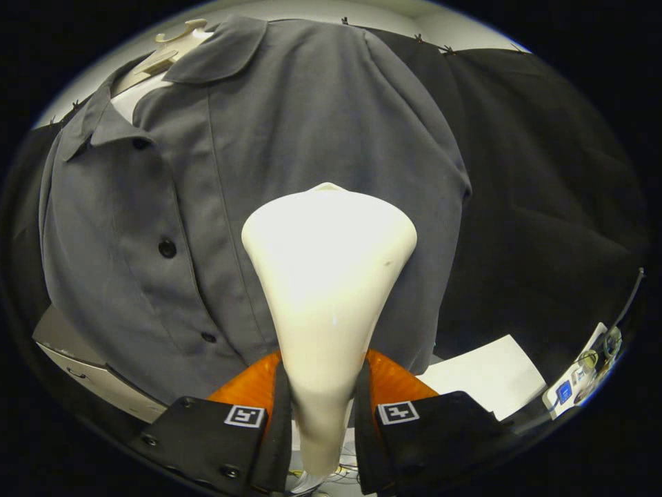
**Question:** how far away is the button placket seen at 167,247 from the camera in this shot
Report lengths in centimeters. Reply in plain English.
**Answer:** The button placket seen at 167,247 lies at roughly 13.5 centimeters from the camera.

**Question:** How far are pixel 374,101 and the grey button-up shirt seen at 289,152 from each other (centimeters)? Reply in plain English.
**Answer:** The grey button-up shirt seen at 289,152 lies at a distance from pixel 374,101 of about 8.2 centimeters.

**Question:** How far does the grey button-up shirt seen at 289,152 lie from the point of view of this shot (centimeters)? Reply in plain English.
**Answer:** The distance from the camera to the grey button-up shirt seen at 289,152 is 13.5 centimeters.

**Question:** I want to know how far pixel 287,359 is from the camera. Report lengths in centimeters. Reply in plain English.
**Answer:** Pixel 287,359 appears at a camera distance of 10.8 centimeters.

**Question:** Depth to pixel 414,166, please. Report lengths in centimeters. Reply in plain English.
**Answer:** Measured from the camera, pixel 414,166 is 15.2 centimeters away.

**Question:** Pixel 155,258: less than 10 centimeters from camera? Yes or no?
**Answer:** no

